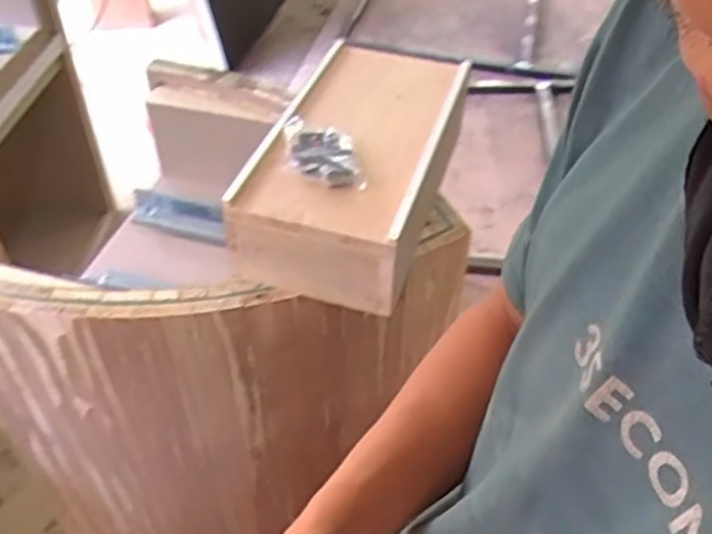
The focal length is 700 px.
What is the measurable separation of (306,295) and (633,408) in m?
0.61

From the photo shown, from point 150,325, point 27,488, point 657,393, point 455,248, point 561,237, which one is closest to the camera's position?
point 657,393

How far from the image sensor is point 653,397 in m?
0.24

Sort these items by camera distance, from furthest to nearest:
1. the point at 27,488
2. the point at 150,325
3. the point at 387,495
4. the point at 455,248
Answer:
the point at 27,488 > the point at 455,248 > the point at 150,325 > the point at 387,495

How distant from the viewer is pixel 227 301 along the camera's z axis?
0.83 m

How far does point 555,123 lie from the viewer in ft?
8.62

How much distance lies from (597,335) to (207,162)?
4.117ft

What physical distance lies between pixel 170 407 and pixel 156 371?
0.09 meters

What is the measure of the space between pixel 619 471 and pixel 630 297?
65 millimetres

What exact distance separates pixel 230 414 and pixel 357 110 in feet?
1.50

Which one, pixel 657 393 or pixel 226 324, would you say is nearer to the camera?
pixel 657 393

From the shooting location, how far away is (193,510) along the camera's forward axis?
117.1cm

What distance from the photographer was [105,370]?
905 mm

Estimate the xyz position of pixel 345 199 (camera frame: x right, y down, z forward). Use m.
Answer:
(-0.012, -0.074, 0.768)

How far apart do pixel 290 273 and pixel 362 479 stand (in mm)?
421

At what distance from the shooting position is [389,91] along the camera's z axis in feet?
3.05

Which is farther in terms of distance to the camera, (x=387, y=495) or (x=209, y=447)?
(x=209, y=447)

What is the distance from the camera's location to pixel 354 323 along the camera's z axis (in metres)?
0.93

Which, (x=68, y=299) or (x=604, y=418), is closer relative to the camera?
(x=604, y=418)

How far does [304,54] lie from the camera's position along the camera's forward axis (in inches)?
110.48

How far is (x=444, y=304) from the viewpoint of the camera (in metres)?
0.99

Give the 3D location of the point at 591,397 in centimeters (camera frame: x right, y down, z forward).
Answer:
(8.8, 4.9, 25.9)

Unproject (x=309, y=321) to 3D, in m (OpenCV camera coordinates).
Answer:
(-0.060, 0.070, 0.893)
